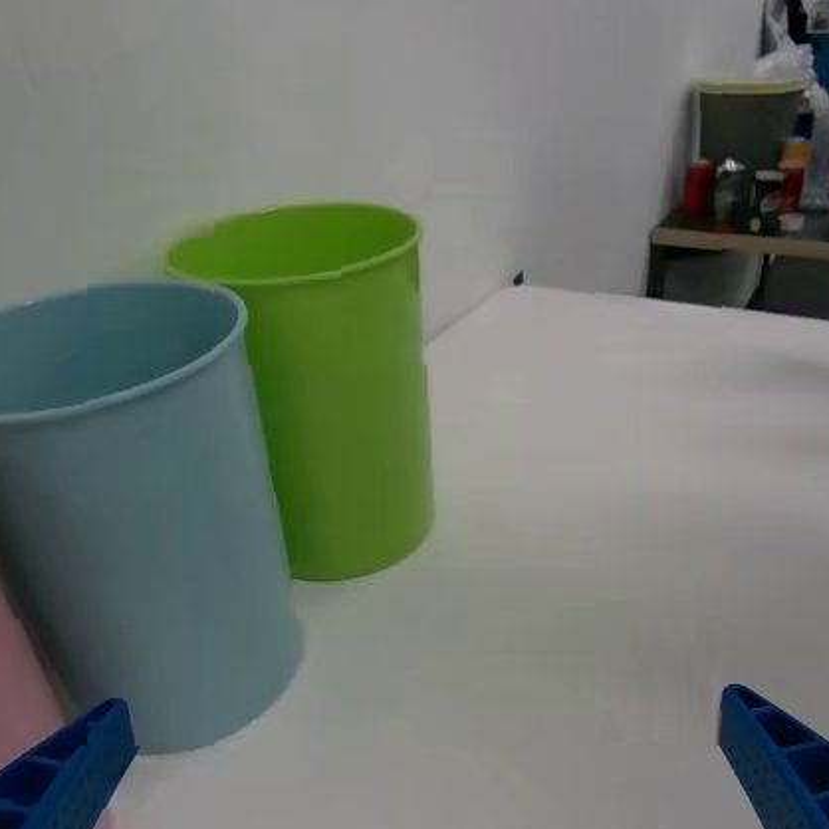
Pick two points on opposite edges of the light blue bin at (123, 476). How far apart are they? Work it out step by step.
Real size ~ 26.6 cm
Opposite edges: (88, 290), (167, 749)
Size in the image = sqrt((167 - 88)**2 + (749 - 290)**2) = 466 px
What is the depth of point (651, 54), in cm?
130.4
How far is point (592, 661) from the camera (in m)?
0.480
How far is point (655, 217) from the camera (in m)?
1.549
